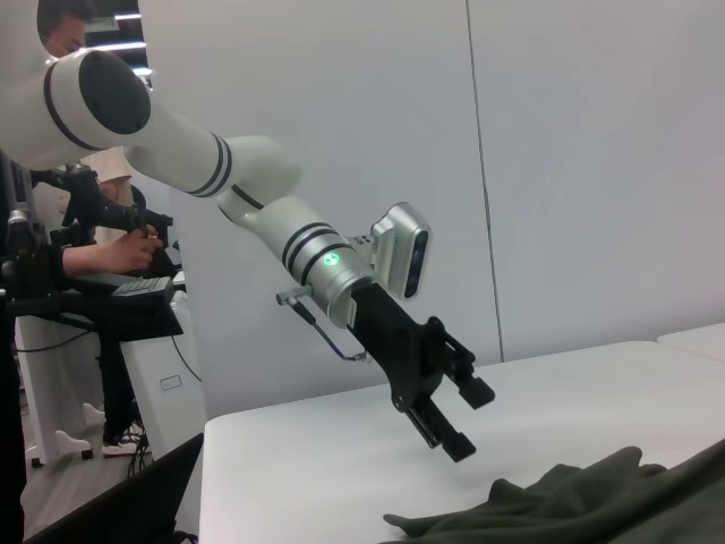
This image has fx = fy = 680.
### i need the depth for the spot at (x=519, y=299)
91.1 centimeters

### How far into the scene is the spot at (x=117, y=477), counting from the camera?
249.7 centimeters

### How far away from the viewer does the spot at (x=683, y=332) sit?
93.1 centimeters

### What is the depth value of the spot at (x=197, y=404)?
162.1 centimeters

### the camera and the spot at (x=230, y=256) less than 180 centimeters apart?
Yes

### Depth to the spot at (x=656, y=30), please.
90.5 centimeters

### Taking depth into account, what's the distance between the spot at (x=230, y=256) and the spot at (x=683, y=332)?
60.8 centimeters

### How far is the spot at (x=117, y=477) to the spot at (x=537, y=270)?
208.3 centimeters

